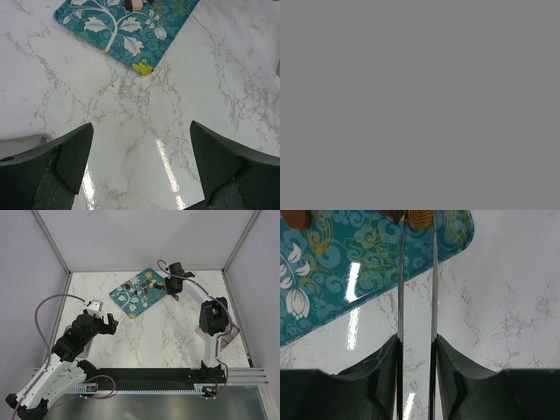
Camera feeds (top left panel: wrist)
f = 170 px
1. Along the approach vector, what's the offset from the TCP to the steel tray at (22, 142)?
Still 71 mm.
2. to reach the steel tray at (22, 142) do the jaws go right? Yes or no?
No
